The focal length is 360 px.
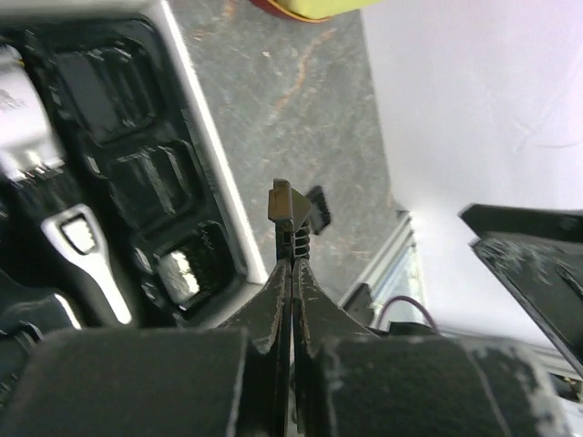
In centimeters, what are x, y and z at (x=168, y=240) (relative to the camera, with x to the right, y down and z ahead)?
(-8.2, 1.3, 22.6)

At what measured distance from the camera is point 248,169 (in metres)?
0.35

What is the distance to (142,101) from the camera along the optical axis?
0.712 feet

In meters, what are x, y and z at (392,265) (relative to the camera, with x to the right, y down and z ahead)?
(0.167, 0.080, 0.626)

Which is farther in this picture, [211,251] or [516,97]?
[516,97]

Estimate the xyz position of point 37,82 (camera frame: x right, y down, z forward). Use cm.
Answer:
(-13.0, -6.9, 17.8)

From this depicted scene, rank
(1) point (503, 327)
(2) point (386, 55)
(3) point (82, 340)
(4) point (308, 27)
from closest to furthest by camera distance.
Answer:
1. (3) point (82, 340)
2. (4) point (308, 27)
3. (2) point (386, 55)
4. (1) point (503, 327)

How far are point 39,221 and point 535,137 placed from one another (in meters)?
0.58

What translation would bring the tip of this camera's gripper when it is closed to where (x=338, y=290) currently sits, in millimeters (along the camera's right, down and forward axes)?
(59, 79, 344)

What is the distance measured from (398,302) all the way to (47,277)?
58.4 cm

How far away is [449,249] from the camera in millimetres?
666

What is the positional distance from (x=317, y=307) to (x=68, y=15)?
189 mm

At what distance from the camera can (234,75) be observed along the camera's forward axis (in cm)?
32.9

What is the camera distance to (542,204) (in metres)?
0.54

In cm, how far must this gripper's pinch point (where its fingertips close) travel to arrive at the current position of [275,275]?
3.0

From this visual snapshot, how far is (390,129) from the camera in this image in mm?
601

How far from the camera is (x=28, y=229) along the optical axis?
171 mm

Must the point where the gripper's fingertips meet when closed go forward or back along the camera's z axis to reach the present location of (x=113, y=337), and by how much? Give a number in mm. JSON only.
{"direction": "back", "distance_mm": 115}

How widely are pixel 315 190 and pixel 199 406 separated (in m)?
0.41

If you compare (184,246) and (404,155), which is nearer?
(184,246)

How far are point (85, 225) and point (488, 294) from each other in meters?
0.69

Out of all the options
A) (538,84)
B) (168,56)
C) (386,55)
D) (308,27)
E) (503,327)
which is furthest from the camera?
(503,327)

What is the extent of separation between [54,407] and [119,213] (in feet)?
0.64

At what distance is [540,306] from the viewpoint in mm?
168

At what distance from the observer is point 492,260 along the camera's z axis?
0.17m

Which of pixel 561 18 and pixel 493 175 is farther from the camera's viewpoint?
pixel 493 175

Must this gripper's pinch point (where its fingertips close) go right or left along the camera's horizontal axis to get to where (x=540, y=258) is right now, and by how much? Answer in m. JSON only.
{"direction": "right", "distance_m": 0.114}
